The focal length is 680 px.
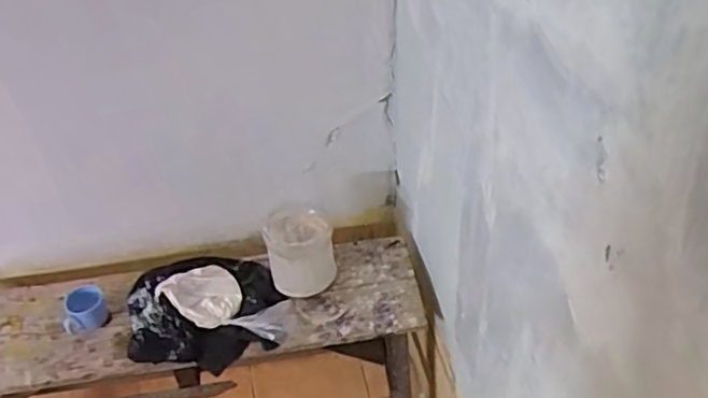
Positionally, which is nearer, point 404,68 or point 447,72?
point 447,72

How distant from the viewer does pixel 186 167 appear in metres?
1.622

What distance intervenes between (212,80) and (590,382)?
0.918 meters

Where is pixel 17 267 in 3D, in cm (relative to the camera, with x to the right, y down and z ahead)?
(-81.2, 16.5, 164.3)

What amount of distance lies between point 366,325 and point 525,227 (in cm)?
58.3

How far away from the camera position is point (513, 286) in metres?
0.968

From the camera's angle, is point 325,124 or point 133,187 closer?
point 325,124

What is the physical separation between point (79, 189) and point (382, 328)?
83.9 cm

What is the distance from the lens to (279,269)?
1.379m

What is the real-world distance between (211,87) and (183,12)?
25.0 centimetres

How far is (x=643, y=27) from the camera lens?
0.523 metres

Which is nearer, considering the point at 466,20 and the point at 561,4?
the point at 561,4

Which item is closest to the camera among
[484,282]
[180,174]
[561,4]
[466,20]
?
[561,4]

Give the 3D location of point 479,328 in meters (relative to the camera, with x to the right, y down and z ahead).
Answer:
(0.217, 0.225, 1.180)

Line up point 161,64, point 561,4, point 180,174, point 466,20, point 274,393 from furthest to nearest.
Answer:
point 274,393 > point 180,174 > point 161,64 > point 466,20 > point 561,4

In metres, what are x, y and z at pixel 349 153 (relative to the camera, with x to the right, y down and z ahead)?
(-0.011, -0.106, 1.571)

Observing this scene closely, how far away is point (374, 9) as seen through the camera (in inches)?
48.11

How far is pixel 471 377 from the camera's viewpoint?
129.5cm

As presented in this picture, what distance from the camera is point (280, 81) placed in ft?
4.461

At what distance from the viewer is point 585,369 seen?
2.465 feet

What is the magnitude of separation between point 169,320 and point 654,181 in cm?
104.2

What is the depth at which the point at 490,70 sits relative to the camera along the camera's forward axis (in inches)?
36.76

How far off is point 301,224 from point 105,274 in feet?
1.688
